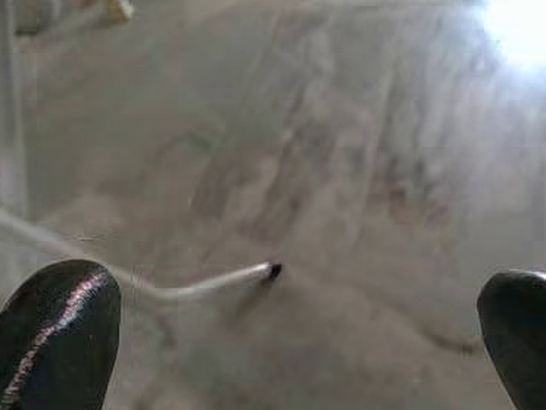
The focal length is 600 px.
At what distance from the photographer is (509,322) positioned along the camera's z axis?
9.4cm

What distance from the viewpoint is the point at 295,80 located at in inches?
52.60

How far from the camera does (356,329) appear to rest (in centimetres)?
87.7

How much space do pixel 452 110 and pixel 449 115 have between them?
18 millimetres

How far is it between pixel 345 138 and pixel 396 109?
0.474 ft

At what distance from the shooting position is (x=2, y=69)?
519mm

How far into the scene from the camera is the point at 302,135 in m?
1.20

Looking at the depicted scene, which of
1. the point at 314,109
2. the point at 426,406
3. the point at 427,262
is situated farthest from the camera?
the point at 314,109

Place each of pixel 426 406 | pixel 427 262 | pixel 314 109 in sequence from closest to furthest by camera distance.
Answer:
pixel 426 406, pixel 427 262, pixel 314 109

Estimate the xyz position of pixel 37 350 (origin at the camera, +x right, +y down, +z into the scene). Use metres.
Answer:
(-0.028, 0.017, 0.069)

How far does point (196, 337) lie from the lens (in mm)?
879

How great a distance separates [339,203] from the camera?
106.1 cm

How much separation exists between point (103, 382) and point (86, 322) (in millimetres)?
17

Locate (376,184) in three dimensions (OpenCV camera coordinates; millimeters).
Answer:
(187, -36, 1090)

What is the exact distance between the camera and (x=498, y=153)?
3.724 feet

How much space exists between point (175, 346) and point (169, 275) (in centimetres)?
13.4

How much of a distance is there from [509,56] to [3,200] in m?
1.17

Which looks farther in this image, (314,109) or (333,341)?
(314,109)

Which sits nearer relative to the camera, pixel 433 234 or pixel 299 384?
pixel 299 384

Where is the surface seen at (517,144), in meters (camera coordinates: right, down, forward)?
(0.469, -0.114, 1.149)

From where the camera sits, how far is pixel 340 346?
33.82 inches

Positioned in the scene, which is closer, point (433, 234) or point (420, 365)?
point (420, 365)
